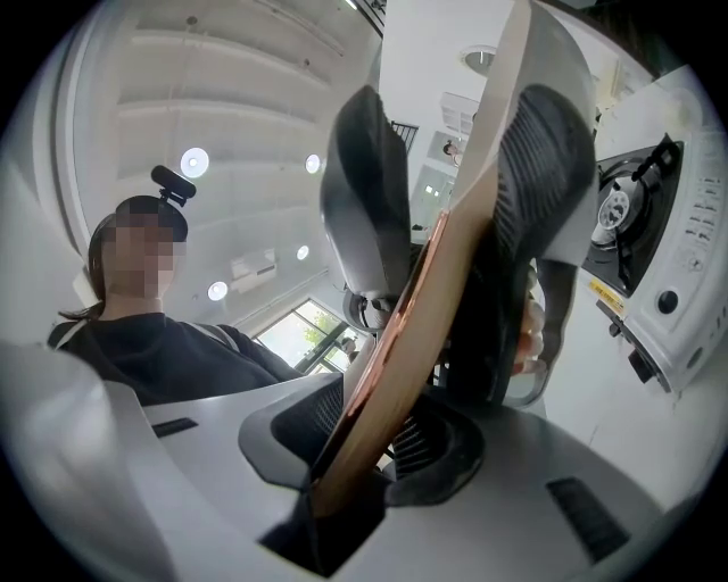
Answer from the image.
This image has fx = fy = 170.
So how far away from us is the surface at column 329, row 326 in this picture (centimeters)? ~578.1cm
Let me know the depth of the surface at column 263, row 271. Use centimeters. ~487.6cm
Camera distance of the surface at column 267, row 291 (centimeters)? ~519.6cm
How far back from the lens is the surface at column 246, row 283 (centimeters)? ~448.7cm
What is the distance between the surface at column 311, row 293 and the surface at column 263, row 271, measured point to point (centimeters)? ~203.2cm
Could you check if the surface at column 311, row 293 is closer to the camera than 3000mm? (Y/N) N
